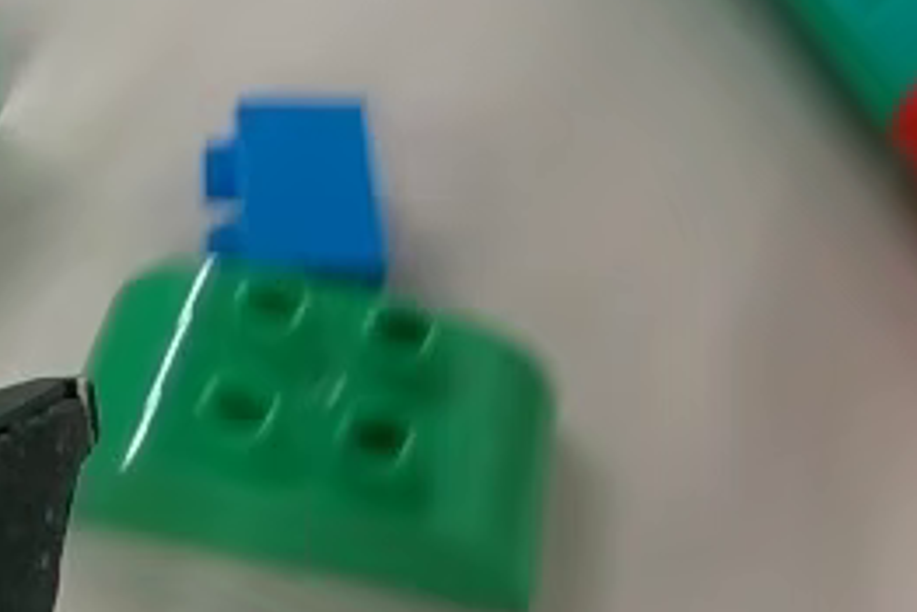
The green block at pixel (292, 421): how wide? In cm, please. About 3.6 cm across.
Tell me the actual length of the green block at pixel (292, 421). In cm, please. Approximately 5.9 cm.
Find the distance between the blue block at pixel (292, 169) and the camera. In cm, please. The depth is 20.2 cm.
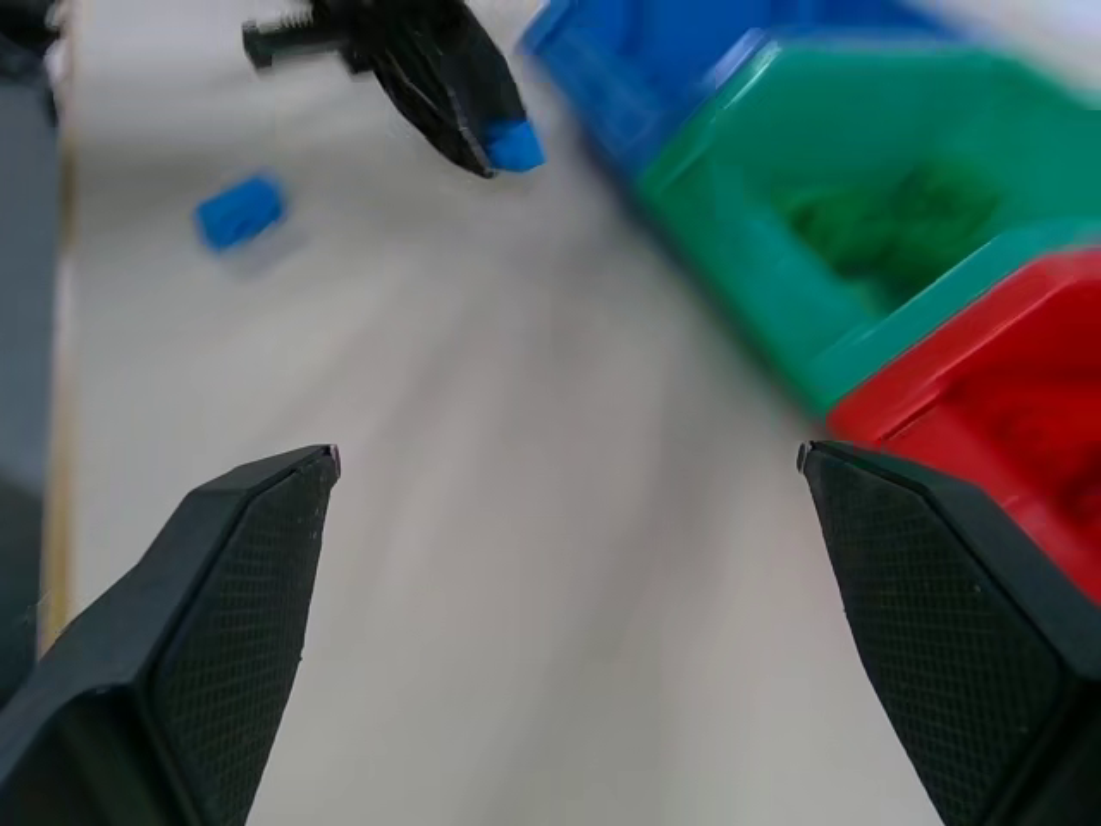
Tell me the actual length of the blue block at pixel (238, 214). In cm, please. Approximately 3.2 cm.
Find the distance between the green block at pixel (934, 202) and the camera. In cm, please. The depth is 30.2 cm.
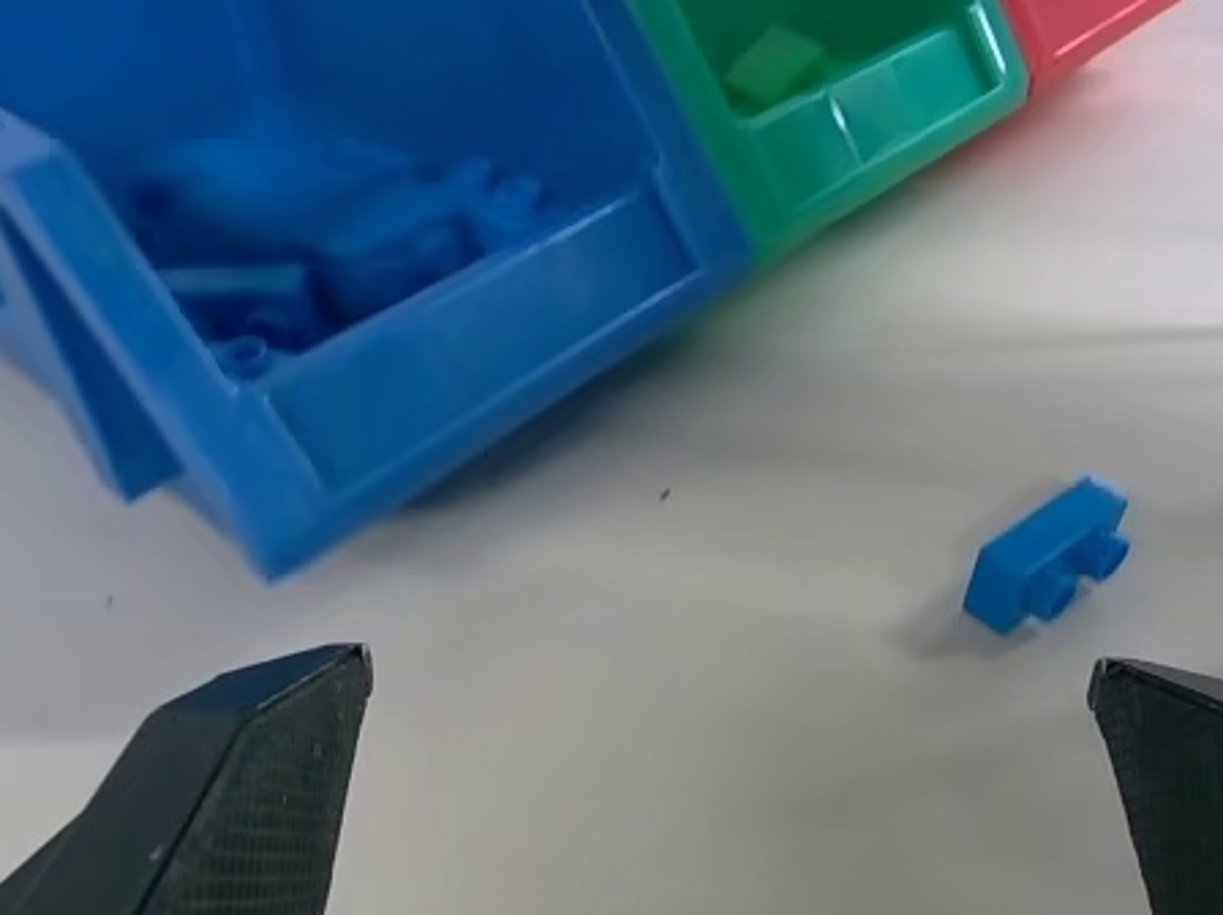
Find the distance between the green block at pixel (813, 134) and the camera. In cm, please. The depth is 24.3 cm.
